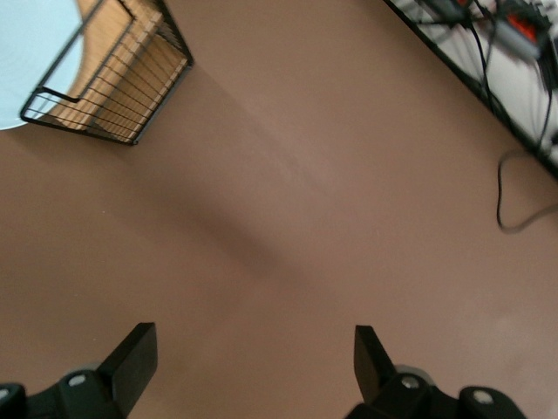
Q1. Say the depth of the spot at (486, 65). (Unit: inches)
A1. 20.3 in

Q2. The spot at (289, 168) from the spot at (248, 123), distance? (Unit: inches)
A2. 3.6 in

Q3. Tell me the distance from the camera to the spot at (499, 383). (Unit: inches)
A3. 23.3 in

